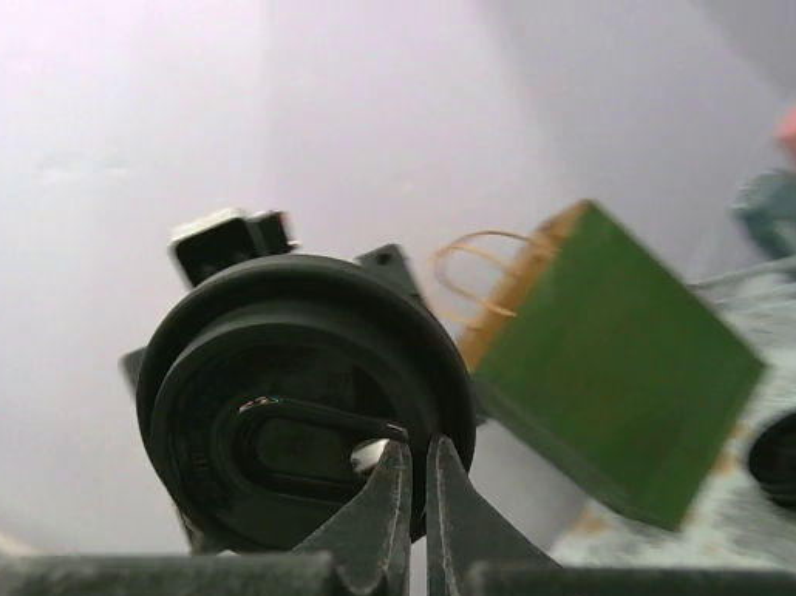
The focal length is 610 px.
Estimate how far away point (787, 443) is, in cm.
50.7
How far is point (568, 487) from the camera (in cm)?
79.7
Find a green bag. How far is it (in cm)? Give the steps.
Pixel: (614, 371)
Edge pixels: (504, 278), (719, 449)
Apparent span = sqrt((719 - 504)^2 + (449 - 278)^2) = 275 px
True span: about 28.5 cm
Distance from the camera = focal length * true span / apparent span = 610 * 28.5 / 275 = 63.2 cm
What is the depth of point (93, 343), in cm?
66.2
